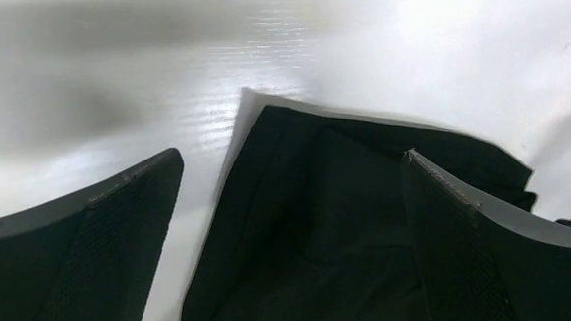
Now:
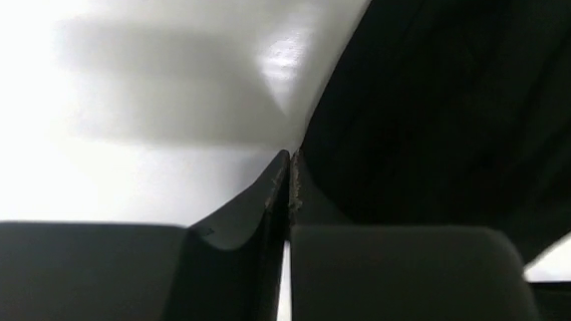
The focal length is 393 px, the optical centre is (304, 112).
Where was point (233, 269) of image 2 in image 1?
on the gripper
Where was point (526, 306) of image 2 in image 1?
on the gripper
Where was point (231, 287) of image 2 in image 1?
on the gripper
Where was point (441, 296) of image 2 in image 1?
on the gripper
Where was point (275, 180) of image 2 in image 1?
on the gripper
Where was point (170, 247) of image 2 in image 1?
on the gripper
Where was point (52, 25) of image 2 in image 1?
out of view
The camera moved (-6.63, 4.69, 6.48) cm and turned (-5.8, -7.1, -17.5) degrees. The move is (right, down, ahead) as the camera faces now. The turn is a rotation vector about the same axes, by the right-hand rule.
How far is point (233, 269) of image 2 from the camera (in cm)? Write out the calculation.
In image 1: it moves with the camera, so can't triangulate
Depth ≈ 4.7 cm
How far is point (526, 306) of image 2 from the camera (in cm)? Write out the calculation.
In image 1: it moves with the camera, so can't triangulate
Depth ≈ 3.0 cm
